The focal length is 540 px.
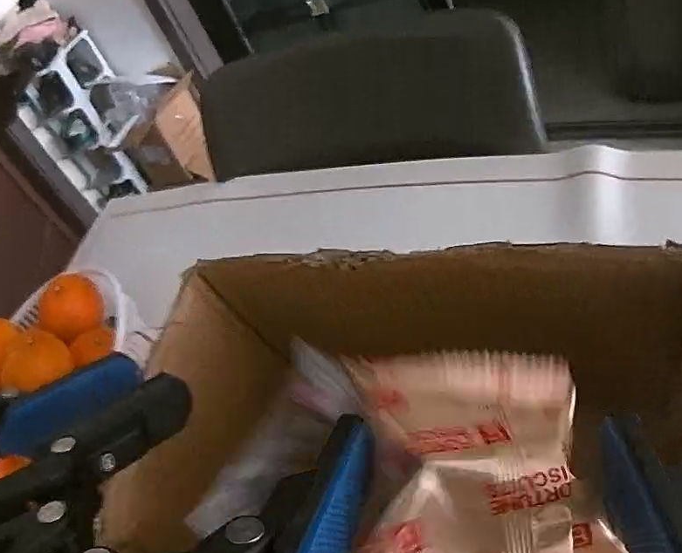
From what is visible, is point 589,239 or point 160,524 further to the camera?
point 589,239

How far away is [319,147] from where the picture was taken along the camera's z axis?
53.9 centimetres

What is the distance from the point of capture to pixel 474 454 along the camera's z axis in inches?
3.96

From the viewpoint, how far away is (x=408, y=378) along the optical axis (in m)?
0.116

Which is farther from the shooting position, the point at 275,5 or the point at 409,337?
the point at 275,5

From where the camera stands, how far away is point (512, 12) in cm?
201.7

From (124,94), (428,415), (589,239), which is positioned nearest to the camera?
(428,415)

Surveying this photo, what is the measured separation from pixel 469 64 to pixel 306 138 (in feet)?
0.613

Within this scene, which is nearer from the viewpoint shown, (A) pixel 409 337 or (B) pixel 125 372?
(B) pixel 125 372

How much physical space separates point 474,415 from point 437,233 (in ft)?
1.072

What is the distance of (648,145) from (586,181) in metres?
1.146

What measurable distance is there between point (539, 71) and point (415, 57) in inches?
58.16

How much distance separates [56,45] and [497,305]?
1751 millimetres

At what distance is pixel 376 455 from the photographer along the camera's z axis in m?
0.111

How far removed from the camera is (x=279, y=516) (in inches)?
3.47

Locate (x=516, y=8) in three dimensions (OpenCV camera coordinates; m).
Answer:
(0.693, -1.170, 2.027)

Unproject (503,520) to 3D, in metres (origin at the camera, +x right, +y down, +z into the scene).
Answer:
(0.030, 0.049, 0.096)

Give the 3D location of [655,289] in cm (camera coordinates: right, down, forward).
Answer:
(11.5, 0.5, 17.5)

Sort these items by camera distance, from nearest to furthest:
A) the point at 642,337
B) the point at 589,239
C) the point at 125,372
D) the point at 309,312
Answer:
1. the point at 125,372
2. the point at 642,337
3. the point at 309,312
4. the point at 589,239

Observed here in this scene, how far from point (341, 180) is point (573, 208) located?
0.226 metres

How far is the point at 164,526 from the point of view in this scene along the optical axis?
22.4 cm

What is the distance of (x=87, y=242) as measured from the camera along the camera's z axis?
0.694 metres

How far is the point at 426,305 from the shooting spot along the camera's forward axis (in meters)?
0.232
